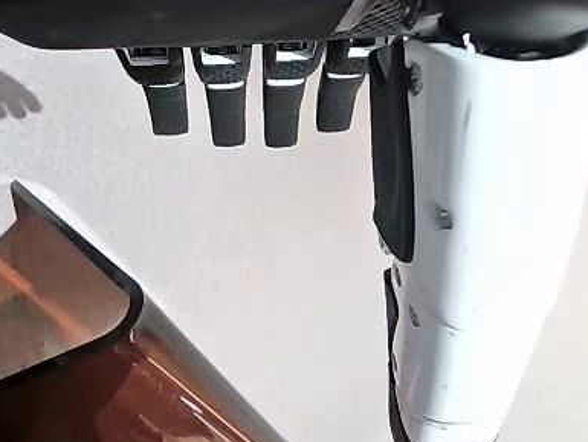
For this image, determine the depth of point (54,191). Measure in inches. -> 21.6 inches or so.
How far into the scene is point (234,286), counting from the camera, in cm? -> It's about 82.6 centimetres away.
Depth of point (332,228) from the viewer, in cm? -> Somewhere near 101.0 centimetres.
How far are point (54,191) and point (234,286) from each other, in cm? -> It's about 35.9 centimetres.
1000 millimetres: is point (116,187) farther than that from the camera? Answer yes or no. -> no
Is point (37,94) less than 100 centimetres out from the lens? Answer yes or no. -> yes
